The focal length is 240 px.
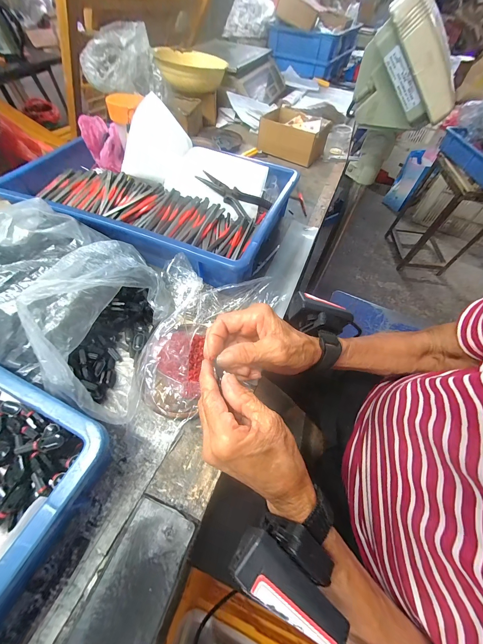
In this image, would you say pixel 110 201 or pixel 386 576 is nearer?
pixel 386 576

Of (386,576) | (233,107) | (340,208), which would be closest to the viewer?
(386,576)

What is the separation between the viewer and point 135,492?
0.773 feet

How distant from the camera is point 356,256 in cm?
135.3

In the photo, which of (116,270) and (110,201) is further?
(110,201)

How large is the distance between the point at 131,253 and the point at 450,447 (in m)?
0.391

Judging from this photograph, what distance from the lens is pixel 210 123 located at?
696mm

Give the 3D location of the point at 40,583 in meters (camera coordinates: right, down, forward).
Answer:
(-0.164, 0.213, 0.199)

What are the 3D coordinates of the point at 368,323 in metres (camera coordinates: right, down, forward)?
(0.522, 0.008, 1.002)

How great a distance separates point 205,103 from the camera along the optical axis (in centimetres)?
65.6

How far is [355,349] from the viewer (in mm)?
279

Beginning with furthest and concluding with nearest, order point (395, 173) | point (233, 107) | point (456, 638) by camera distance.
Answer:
point (395, 173) → point (233, 107) → point (456, 638)

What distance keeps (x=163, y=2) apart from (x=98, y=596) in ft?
4.062

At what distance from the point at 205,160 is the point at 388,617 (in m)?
0.596

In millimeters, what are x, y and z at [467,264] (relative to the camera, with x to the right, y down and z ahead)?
(1291, -329, 1392)

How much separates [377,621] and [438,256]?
68.62 inches

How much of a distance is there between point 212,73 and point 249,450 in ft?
2.753

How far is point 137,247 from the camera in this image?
0.354m

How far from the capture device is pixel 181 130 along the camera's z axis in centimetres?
42.3

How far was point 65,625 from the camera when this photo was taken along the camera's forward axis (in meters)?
0.189

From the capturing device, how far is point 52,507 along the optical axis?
16.9 cm

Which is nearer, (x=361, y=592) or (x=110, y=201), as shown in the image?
(x=361, y=592)

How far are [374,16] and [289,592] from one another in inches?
109.50
